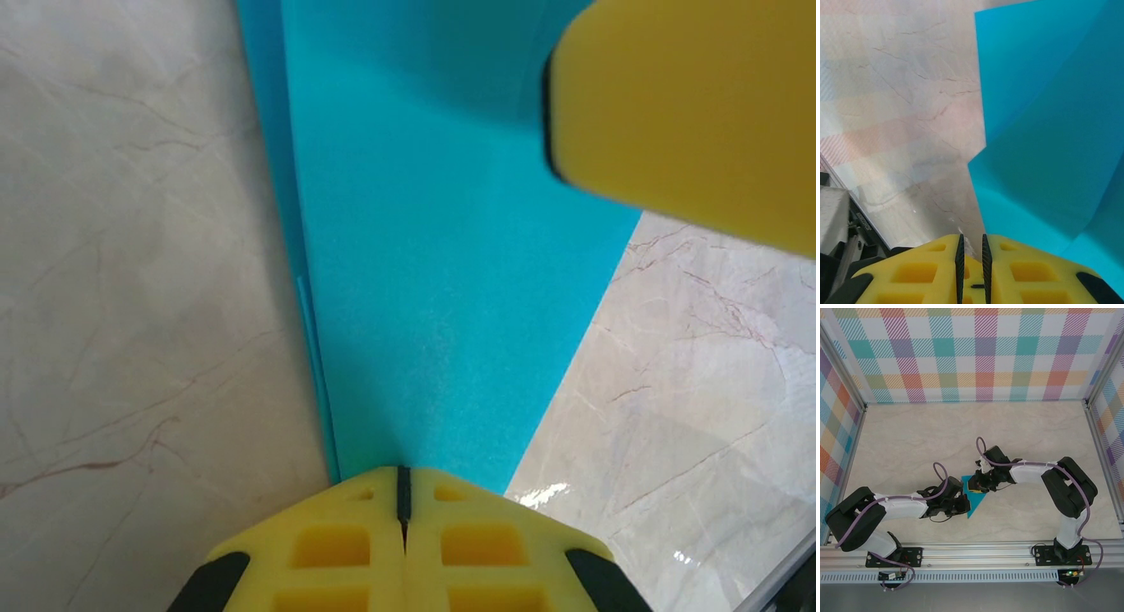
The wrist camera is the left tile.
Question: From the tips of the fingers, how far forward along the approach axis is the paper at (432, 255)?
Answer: Close to 14 mm.

